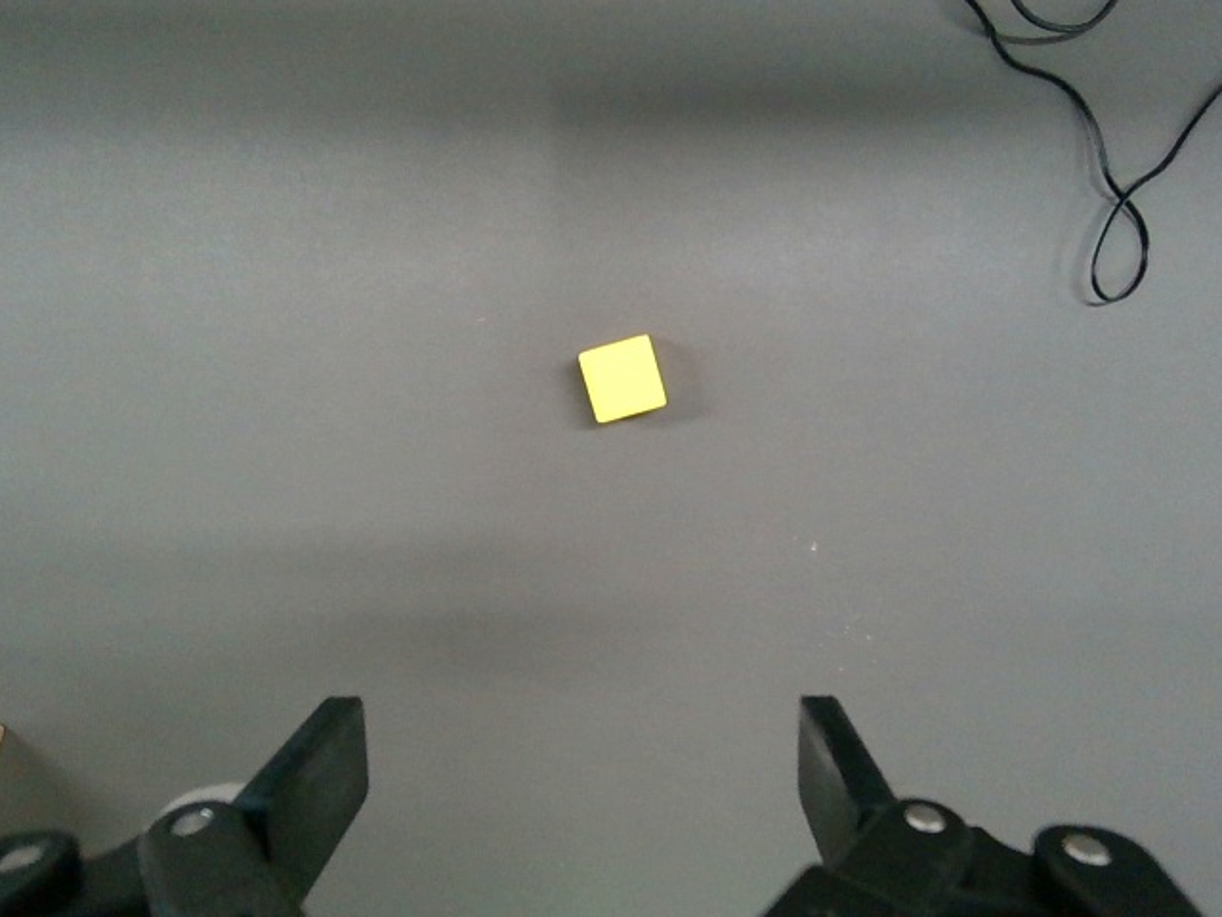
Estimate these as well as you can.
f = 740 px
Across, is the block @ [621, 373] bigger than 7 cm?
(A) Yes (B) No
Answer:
B
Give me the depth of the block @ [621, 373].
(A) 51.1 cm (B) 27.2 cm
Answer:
A
